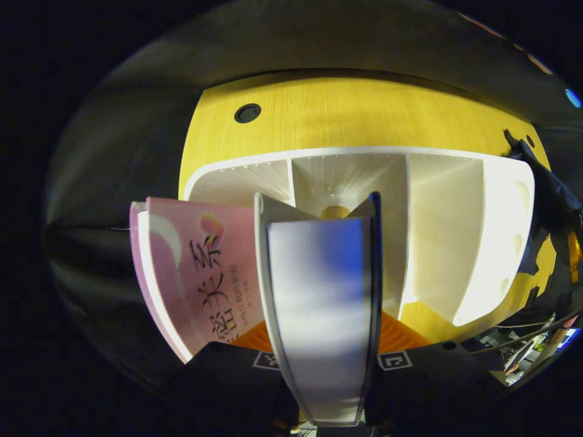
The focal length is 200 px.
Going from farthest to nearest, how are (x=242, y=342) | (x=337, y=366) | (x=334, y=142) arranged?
(x=334, y=142), (x=242, y=342), (x=337, y=366)

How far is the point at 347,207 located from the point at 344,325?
24.8cm

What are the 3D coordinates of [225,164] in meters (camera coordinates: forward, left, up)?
(0.132, 0.050, 0.044)

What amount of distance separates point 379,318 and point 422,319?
1.351 feet

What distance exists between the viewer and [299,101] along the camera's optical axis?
0.992 ft

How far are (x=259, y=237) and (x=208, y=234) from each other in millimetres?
71

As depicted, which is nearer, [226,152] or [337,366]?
[337,366]

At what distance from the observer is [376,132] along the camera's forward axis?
0.936 feet

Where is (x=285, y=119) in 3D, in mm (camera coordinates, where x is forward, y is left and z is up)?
(305, 19, 197)

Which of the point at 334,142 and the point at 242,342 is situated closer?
the point at 242,342

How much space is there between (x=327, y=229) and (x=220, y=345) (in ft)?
0.275

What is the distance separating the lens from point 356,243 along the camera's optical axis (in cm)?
6.4

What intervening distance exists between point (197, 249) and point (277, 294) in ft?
0.232

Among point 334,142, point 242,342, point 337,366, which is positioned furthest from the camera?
point 334,142

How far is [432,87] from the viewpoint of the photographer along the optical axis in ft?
0.867

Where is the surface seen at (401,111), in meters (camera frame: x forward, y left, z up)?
(0.279, -0.199, 0.241)

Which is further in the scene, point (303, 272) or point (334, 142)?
point (334, 142)

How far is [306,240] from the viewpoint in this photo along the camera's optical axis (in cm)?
6.7

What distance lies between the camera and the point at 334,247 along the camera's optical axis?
0.065 m

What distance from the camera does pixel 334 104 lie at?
29.5cm

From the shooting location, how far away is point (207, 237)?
0.400 ft

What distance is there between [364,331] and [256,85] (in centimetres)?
45.8

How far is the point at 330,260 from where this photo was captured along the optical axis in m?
0.065
